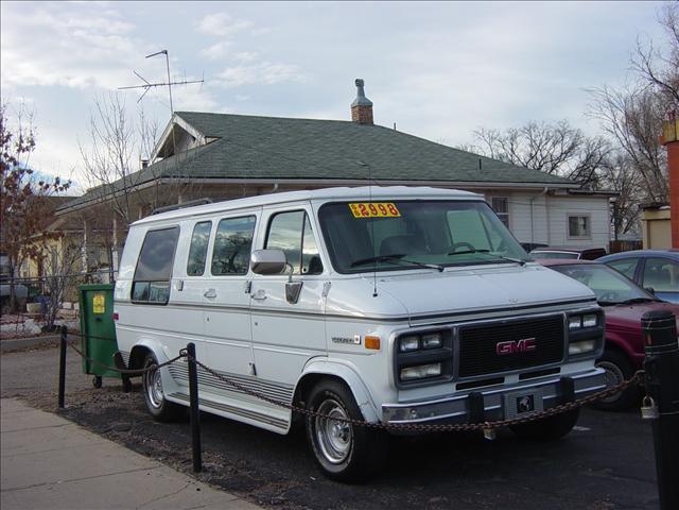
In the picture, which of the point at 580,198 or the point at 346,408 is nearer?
the point at 346,408

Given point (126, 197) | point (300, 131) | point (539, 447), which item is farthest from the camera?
point (300, 131)

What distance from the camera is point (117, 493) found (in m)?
5.85

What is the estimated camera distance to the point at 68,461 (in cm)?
695

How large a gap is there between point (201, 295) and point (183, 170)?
10.5 metres

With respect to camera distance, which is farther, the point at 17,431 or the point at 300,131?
the point at 300,131

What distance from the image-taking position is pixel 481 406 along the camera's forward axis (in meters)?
5.18

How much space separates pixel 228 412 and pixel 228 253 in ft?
4.93

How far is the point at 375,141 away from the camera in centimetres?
2380

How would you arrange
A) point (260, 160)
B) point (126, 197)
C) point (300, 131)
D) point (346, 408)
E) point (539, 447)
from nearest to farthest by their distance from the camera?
1. point (346, 408)
2. point (539, 447)
3. point (126, 197)
4. point (260, 160)
5. point (300, 131)

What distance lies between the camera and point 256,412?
21.3ft

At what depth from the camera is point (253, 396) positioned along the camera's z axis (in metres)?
6.54

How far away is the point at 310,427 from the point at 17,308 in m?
17.1

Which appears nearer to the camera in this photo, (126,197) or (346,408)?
(346,408)

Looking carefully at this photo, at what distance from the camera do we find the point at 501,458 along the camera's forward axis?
20.2 ft

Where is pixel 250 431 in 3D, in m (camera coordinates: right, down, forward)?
(-0.94, 1.87, 7.77)

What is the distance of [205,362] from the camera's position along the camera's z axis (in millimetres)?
7262

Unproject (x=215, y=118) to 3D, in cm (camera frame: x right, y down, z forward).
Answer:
(-383, -423, 2272)

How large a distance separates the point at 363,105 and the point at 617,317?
19323 millimetres

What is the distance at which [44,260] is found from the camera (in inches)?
811

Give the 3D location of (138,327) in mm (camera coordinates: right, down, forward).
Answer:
(-2365, 855, 8617)

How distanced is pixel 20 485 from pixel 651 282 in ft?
25.2

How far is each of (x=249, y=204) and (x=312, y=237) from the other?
1.07 m
